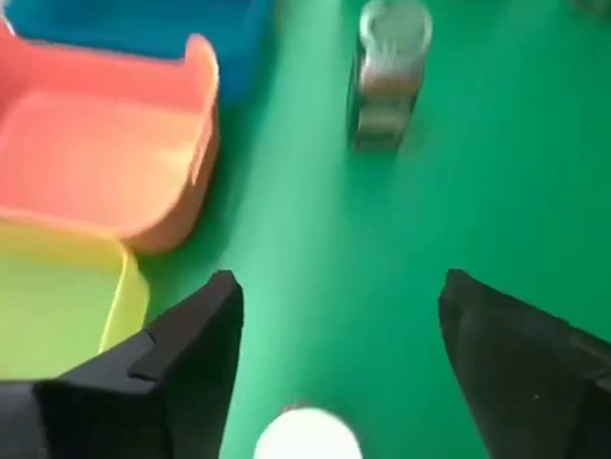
Sideways adjustment for the green-lidded jar at (396,19)?
Right by 48mm
Approach-axis distance from fingertips to the orange tray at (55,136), please.
262mm
What is the forward (approach-axis) distance from the jaw tips to the green-lidded jar at (396,19)?
195mm
Determine the left-right offset of the orange tray from the fingertips.
Left by 209mm
Tell me whether the green-lidded jar at (396,19) is above or below the gripper axis in the wrist view, and how far.
Up by 76mm
